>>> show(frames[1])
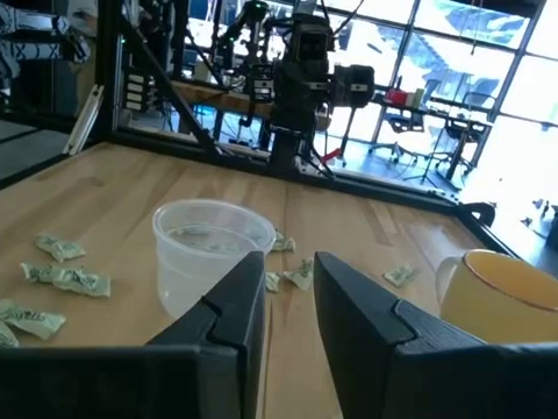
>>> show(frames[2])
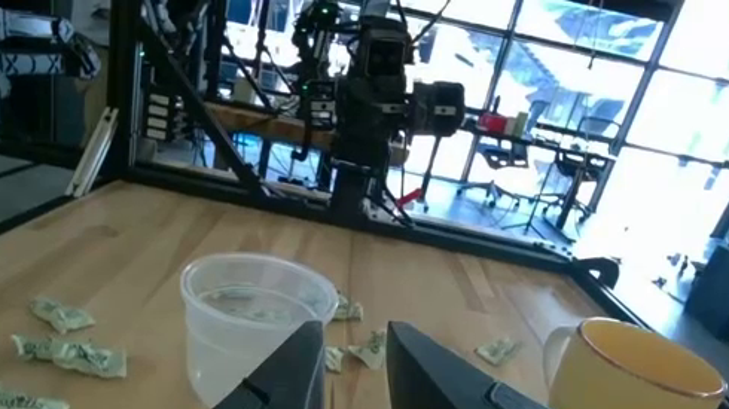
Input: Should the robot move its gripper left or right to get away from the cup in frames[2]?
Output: left
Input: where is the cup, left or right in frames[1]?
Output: right
